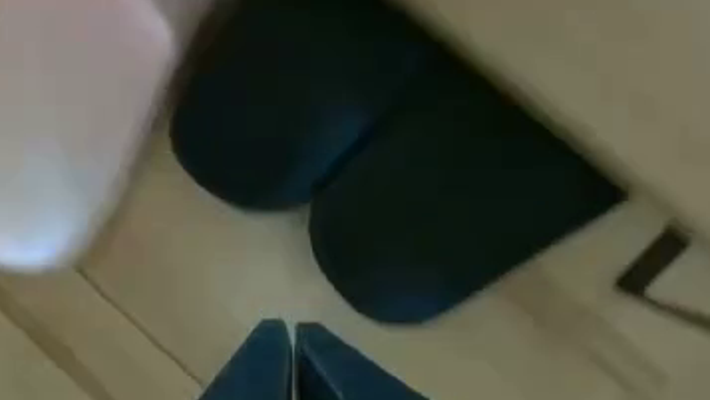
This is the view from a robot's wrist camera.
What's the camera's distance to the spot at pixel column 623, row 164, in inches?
6.0 in

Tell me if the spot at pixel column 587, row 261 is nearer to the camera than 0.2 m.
No

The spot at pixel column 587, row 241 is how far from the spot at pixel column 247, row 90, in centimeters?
15.7 cm

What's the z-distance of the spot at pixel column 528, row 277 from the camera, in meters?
0.293 m

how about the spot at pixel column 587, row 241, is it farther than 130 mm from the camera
Yes

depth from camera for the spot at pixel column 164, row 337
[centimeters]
29.8 cm

